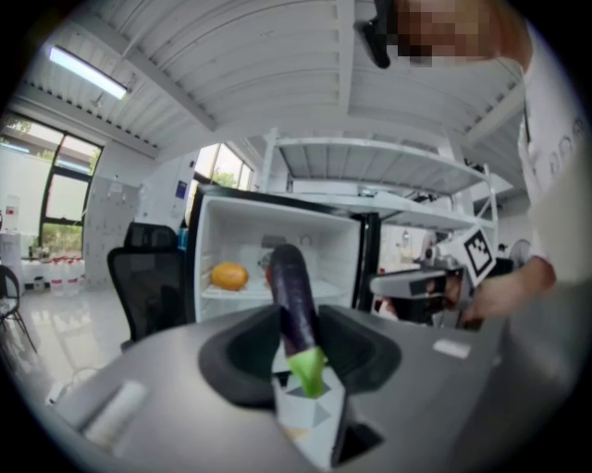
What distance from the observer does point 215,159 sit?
3.957 metres

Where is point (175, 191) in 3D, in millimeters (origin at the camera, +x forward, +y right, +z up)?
(2702, -3005, 1118)

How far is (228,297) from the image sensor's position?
25.9cm

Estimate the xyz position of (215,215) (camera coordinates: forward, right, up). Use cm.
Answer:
(29.7, -19.2, 5.0)

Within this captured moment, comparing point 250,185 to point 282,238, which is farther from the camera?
point 250,185

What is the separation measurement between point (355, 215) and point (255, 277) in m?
0.372

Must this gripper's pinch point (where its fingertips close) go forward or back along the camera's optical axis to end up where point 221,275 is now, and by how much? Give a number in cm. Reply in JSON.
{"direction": "forward", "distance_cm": 16.6}

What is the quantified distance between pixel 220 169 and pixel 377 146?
16.887ft

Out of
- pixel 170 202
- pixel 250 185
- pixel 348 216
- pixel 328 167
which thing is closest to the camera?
pixel 348 216

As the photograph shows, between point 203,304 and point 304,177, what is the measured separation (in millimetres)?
1454

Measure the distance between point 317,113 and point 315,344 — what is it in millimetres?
2108

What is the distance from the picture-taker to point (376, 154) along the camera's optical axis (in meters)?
0.864

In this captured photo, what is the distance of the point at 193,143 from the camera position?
6.107ft

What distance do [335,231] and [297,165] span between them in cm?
100.8

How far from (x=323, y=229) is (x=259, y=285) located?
0.275 meters

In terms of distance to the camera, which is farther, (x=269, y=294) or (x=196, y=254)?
(x=269, y=294)

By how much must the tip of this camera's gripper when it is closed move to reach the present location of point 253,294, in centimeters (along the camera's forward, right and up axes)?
(17.7, -10.3, -7.3)

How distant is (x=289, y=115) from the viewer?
148.0 cm

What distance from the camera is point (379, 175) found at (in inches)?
45.18

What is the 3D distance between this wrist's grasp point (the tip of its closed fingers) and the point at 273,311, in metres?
0.035

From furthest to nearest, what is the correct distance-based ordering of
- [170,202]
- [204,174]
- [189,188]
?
[204,174]
[189,188]
[170,202]

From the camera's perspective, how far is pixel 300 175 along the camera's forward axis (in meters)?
1.411

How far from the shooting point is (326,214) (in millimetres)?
327

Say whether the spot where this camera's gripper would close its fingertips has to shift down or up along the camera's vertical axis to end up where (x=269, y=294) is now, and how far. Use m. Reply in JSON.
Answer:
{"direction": "down", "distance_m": 0.075}

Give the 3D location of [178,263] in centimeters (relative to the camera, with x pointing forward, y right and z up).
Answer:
(73.2, -77.0, -17.4)

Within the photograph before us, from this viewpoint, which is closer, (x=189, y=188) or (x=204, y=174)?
(x=189, y=188)

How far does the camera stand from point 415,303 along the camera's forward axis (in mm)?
155
